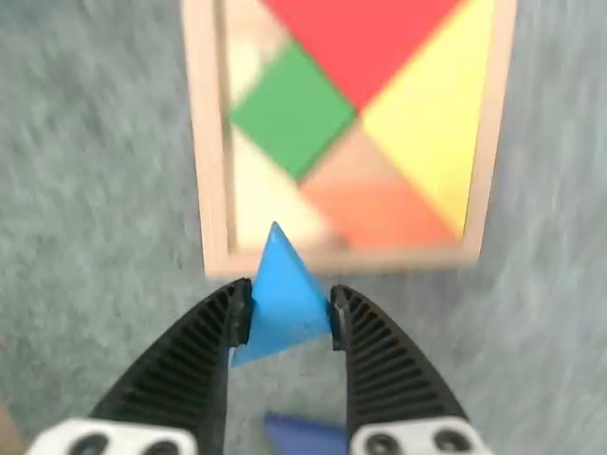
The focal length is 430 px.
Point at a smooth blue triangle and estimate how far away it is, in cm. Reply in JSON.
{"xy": [278, 280], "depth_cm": 12.0}
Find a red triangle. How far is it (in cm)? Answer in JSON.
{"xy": [369, 38], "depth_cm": 15.6}
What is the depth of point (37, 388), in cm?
18.5
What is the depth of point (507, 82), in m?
0.184
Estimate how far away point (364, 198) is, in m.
0.177
